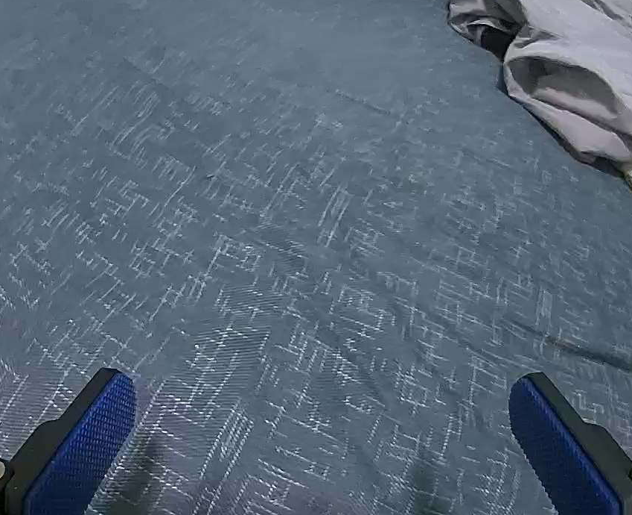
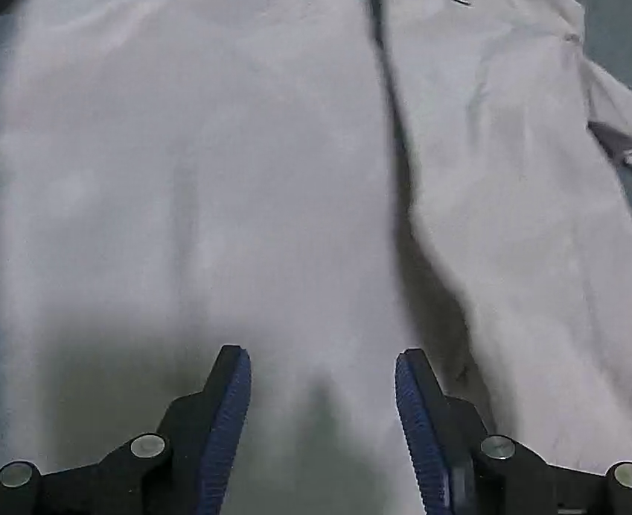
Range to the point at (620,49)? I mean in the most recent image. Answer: 0.57 metres
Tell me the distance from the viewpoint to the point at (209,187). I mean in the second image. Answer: 0.22 metres
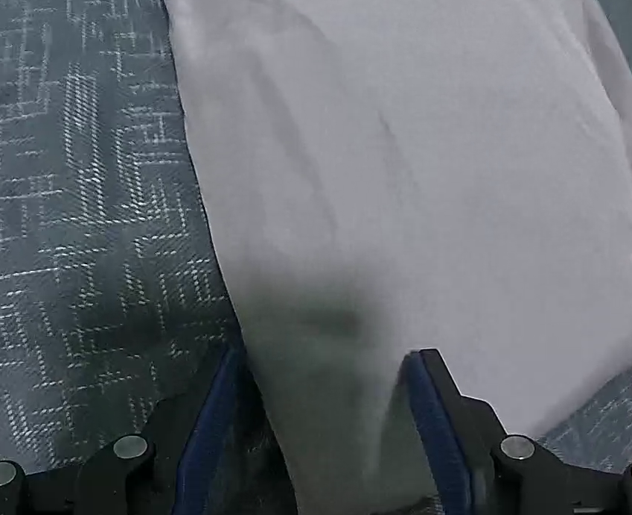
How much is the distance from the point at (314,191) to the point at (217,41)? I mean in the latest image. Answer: 0.06 metres
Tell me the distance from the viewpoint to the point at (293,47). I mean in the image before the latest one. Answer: 0.26 metres
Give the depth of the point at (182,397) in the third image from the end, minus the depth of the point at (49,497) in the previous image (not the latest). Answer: 0.11 metres
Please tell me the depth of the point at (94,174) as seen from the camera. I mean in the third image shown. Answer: 0.13 metres
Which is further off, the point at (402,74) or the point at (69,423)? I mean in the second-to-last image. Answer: The point at (402,74)
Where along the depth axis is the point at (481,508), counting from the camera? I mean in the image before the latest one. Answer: 0.07 metres
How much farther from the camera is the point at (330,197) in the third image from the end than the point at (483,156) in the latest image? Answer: 0.12 metres
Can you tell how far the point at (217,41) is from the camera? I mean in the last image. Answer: 0.14 metres
